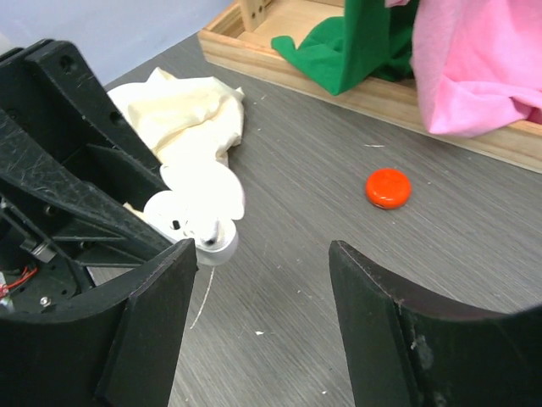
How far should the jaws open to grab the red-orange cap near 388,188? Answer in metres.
0.048 m
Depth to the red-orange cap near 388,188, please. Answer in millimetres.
371 mm
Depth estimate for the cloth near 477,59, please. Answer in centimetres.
38.3 cm
